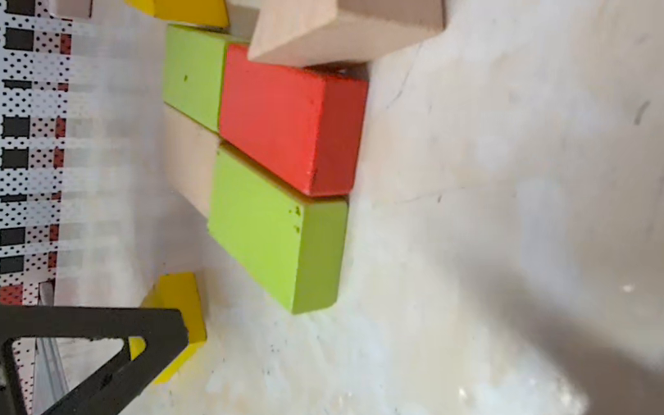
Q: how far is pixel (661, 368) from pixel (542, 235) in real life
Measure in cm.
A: They're about 2.8 centimetres apart.
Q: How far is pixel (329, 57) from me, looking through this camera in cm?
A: Roughly 13.4 centimetres.
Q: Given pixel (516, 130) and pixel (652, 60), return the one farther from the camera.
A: Pixel (516, 130) is more distant.
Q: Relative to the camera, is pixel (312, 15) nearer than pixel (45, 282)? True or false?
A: True.
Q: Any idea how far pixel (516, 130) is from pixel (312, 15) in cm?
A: I'd say 4.6 centimetres.
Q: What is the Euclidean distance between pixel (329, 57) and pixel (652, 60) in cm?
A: Straight line: 7.4 centimetres.
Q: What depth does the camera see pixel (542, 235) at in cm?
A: Close to 10.3 centimetres.
